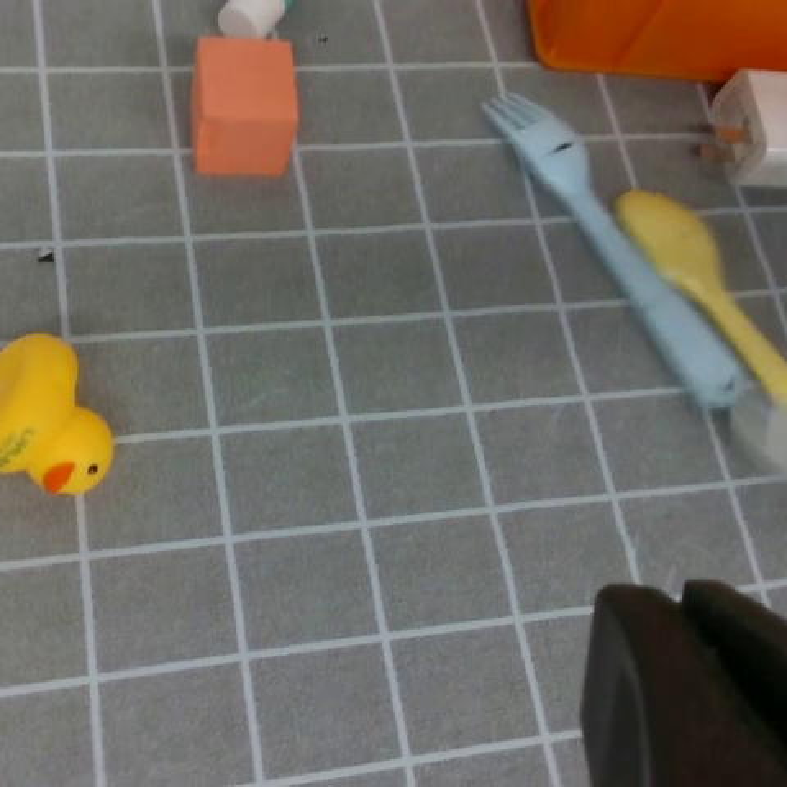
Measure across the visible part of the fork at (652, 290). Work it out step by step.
Real size ≈ 16.3 cm
Endpoints: (509, 93), (733, 401)
Size in pixels = √((733 - 509)² + (401 - 93)²) = 381 px
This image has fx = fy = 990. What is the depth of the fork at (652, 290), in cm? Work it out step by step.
Depth = focal length · real size / size in pixels = 990 · 16.3 / 381 = 42.4 cm
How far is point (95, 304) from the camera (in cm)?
37.2
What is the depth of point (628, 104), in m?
0.450
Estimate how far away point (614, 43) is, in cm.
43.0
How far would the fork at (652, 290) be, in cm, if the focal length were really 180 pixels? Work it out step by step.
Depth = focal length · real size / size in pixels = 180 · 16.3 / 381 = 7.7 cm
